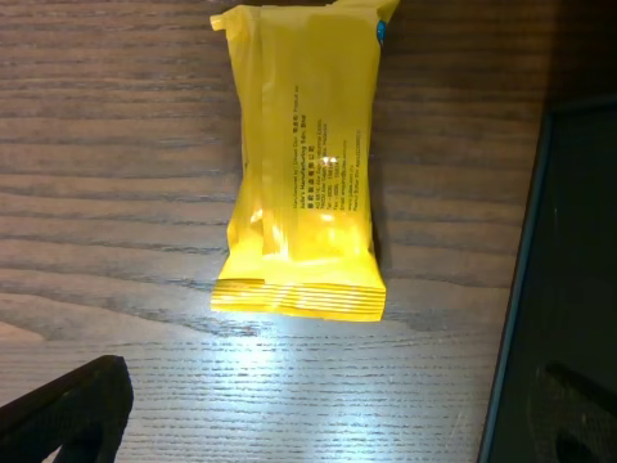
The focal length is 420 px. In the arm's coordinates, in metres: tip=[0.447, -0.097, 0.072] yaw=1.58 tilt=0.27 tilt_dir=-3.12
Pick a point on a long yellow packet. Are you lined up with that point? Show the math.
Long yellow packet: at (300, 270)
Going straight down, the gripper lands at: (325, 293)
Gap right in the image ≈ -0.009 m
Gap up in the image ≈ 0.010 m
Image right, in the arm's axes = (cos(yaw), sin(yaw)) = (cos(1.58), sin(1.58)) = (-0.009, 1.000)
Image up, in the arm's axes = (-sin(yaw), cos(yaw)) = (-1.000, -0.009)
Move = gap right · image right + gap up · image up = -0.009 · (-0.009, 1.000) + 0.010 · (-1.000, -0.009) = (-0.010, -0.009) m
Goal = tip + move = (0.447, -0.097) + (-0.010, -0.009) = (0.437, -0.106) m
Distance to move = √((-0.010)² + (-0.009)²) = 0.013 m
Lined up (within 0.02 m)? 0.013 < 0.02, so yes
